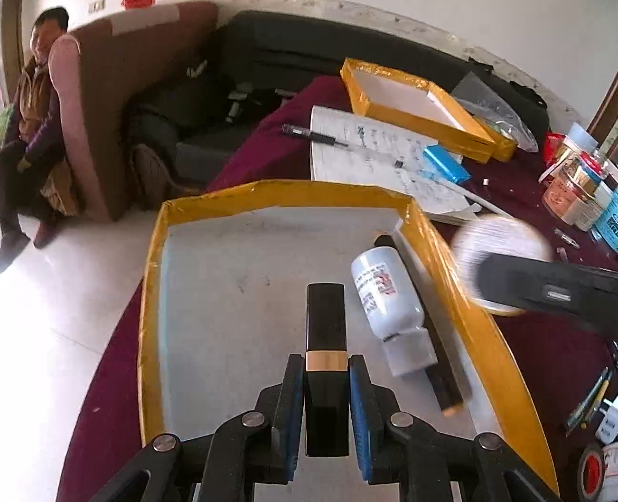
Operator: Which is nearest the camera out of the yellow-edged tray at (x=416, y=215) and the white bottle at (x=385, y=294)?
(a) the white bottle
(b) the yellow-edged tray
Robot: a
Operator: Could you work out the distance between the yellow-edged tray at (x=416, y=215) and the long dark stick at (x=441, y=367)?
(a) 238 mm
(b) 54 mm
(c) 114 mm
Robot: c
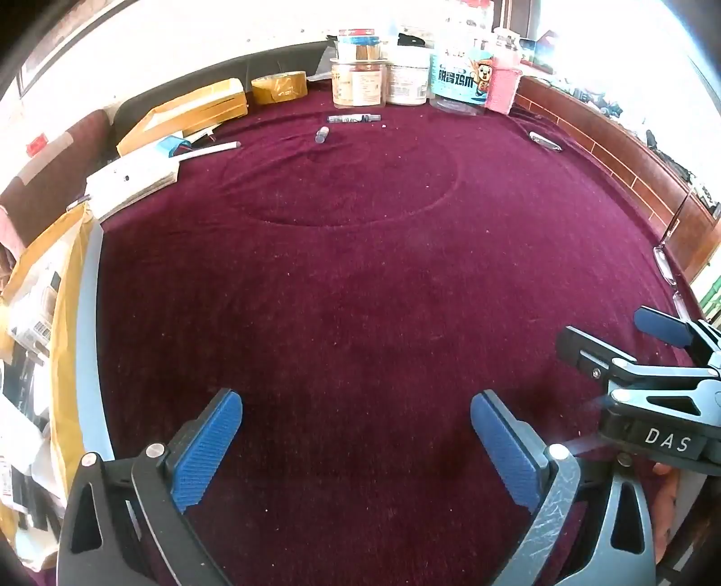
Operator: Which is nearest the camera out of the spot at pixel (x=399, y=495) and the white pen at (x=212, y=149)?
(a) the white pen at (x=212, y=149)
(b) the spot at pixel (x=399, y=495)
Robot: b
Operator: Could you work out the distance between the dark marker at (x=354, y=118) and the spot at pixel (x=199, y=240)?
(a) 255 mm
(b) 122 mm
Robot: a
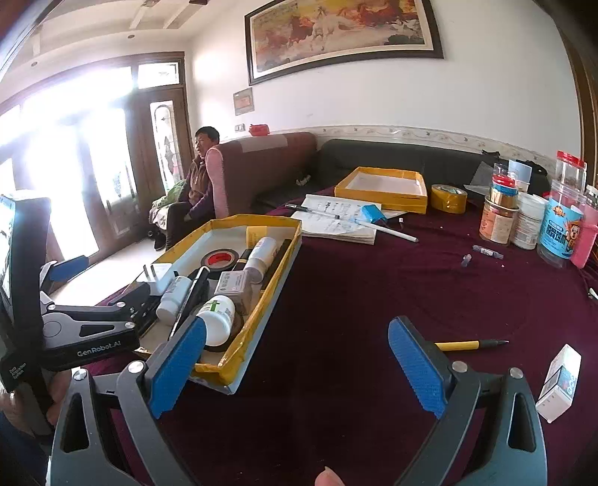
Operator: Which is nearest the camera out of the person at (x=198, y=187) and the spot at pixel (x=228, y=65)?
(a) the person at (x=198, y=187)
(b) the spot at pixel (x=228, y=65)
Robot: a
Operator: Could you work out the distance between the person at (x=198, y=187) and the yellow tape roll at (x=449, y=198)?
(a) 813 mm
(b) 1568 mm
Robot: b
